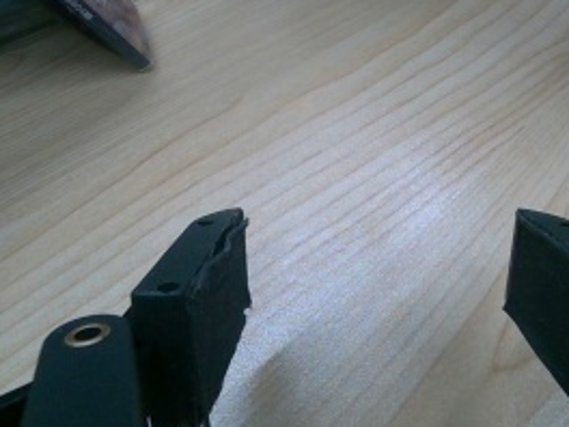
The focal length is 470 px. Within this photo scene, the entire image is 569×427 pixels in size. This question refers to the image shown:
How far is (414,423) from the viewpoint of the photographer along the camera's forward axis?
0.104 m

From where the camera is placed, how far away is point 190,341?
0.228 feet

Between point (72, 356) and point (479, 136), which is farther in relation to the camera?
point (479, 136)

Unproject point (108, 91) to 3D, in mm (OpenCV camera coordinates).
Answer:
(-69, -48, 193)

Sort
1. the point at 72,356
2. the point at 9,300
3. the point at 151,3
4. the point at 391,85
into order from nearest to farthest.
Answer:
the point at 72,356
the point at 9,300
the point at 391,85
the point at 151,3

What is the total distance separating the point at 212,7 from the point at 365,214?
0.143m

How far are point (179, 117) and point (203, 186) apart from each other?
0.038 meters

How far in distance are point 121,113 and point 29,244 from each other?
61 millimetres

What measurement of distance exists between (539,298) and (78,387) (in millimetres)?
75

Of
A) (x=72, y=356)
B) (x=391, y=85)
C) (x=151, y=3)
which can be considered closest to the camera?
(x=72, y=356)

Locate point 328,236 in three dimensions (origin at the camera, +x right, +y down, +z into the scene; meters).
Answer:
(0.013, 0.007, 0.139)

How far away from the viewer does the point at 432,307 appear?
0.396 ft

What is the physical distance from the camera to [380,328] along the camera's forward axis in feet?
0.390

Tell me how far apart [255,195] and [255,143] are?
0.079 feet

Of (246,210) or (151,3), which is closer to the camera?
(246,210)

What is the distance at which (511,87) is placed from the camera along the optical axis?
17.3cm

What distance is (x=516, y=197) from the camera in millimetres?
140

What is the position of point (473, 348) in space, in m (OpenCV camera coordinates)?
(0.047, 0.034, 0.113)

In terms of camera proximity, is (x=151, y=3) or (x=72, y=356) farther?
(x=151, y=3)

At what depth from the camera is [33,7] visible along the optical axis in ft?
0.774

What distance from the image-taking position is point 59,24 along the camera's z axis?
0.749 feet

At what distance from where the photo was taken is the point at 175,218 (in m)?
0.149

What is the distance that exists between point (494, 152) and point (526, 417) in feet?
0.286
